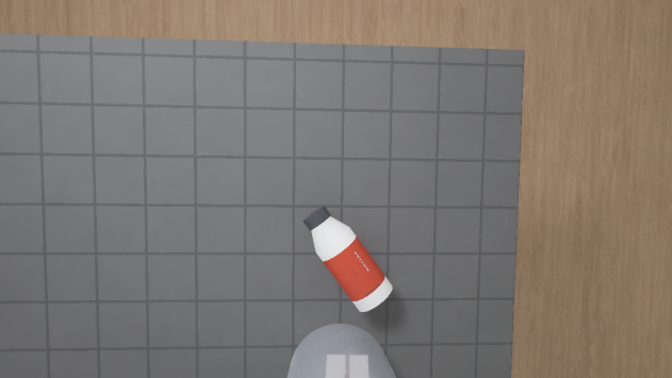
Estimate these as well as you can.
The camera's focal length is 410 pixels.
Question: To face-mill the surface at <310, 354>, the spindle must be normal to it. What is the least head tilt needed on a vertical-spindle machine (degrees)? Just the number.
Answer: 87

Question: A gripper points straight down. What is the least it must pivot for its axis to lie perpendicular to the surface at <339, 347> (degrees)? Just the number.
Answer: 87

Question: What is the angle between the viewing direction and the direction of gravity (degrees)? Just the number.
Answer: 5

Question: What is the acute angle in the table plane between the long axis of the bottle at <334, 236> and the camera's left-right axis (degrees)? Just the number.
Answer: 54

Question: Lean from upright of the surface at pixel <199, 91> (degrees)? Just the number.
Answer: 90

